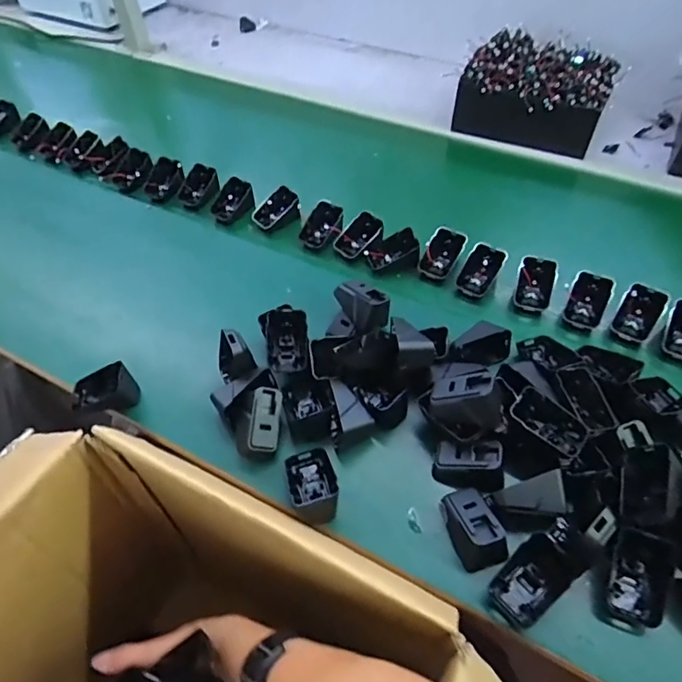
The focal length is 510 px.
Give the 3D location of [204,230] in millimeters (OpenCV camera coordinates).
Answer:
(-207, -167, 779)

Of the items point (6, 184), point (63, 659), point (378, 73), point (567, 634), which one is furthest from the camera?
point (378, 73)

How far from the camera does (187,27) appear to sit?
4.148 ft

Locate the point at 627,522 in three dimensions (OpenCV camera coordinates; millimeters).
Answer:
(245, 155, 440)

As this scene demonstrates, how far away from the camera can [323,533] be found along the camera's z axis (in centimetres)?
48.4

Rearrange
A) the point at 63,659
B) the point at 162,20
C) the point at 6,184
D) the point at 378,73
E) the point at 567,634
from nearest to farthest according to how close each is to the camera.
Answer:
the point at 567,634, the point at 63,659, the point at 6,184, the point at 378,73, the point at 162,20

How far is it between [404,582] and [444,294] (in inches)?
14.01

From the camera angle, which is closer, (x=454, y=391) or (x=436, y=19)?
(x=454, y=391)

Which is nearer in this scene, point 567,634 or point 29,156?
point 567,634

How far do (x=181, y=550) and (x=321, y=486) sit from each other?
25.3 centimetres

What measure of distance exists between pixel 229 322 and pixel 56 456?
328 millimetres

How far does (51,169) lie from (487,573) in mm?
902

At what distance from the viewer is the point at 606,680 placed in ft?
1.329

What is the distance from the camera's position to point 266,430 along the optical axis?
51.4 cm

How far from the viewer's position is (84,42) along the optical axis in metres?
1.231

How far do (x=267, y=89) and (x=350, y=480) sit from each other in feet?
3.047

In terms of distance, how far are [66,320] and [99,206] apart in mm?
199

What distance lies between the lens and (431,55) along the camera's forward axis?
1085 mm

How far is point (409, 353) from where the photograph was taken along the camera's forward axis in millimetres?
528

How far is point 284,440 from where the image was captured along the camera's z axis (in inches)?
20.72

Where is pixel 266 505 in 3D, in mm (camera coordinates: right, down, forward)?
(-73, 161, 504)

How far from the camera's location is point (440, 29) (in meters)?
1.034

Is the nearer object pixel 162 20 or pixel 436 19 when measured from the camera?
pixel 436 19
